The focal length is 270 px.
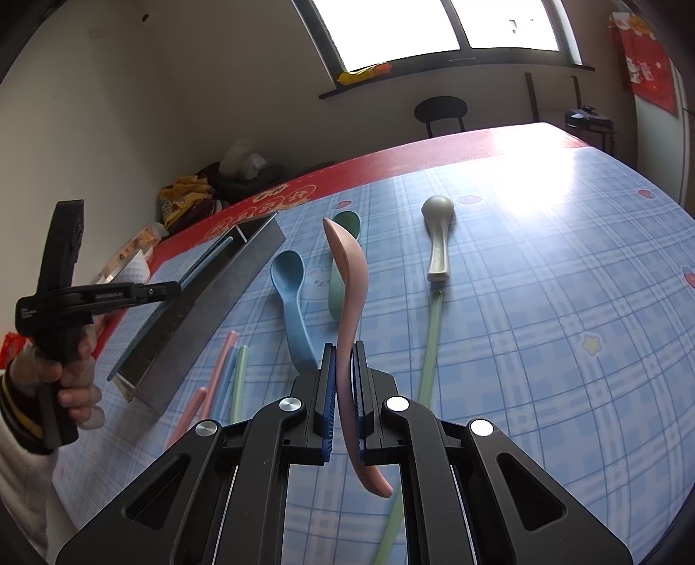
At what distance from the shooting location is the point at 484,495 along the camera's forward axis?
4.3 cm

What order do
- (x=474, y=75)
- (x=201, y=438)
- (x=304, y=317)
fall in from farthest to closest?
(x=474, y=75) > (x=304, y=317) > (x=201, y=438)

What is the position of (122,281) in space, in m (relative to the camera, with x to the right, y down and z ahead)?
(-0.494, -0.016, 0.455)

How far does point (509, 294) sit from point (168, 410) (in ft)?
1.00

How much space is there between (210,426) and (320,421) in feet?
0.11

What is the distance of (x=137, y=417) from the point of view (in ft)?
0.66

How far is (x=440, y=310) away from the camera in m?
0.18

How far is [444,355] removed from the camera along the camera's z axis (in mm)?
151

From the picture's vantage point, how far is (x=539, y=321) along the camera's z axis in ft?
0.45

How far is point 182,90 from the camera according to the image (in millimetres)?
976

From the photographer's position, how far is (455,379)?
0.14 m

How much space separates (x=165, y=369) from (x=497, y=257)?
1.003 ft

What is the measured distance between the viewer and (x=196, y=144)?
1201 millimetres

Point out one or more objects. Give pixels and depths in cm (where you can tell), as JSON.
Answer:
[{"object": "green stick", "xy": [430, 343], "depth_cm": 16.0}, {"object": "pink spoon", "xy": [350, 278], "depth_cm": 12.6}, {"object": "green spoon", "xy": [335, 296], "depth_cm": 20.9}, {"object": "blue spoon", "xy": [289, 283], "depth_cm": 25.5}, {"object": "pale spoon", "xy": [437, 235], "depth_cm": 23.0}, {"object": "blue stick", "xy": [209, 261]}]

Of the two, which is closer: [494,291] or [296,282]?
[494,291]

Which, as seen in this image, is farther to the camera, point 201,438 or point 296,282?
point 296,282

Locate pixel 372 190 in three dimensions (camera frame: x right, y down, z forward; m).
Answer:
(0.045, -0.146, 0.380)

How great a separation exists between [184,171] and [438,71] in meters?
1.35
